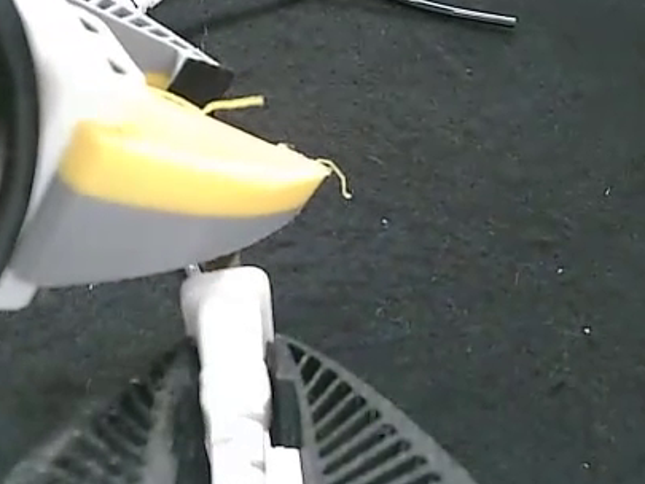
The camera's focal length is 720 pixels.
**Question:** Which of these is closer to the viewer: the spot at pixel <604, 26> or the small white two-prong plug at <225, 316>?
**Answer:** The small white two-prong plug at <225, 316>, I think.

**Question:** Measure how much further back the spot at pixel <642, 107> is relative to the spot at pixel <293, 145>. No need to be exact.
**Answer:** Depth difference is 47mm.

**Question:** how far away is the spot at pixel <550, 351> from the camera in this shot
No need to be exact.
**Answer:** About 233mm from the camera.

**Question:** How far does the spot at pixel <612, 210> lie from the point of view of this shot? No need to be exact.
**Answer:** Close to 269mm.

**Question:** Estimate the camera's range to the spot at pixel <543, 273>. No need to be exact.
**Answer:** Estimated at 248mm.

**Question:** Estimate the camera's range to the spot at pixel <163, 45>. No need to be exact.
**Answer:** Looks like 141mm.

